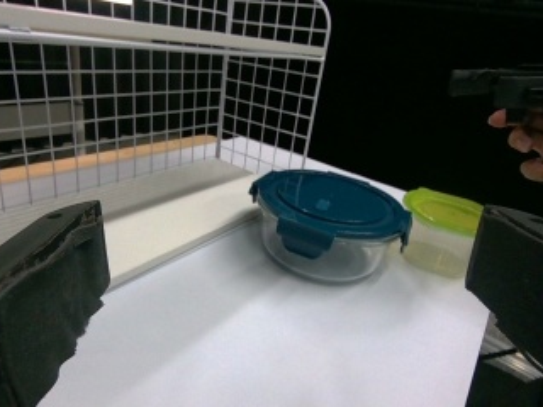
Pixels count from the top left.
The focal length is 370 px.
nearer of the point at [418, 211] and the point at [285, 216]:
The point at [285, 216].
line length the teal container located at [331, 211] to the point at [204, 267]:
0.132 metres.
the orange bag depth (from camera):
Not in this picture.
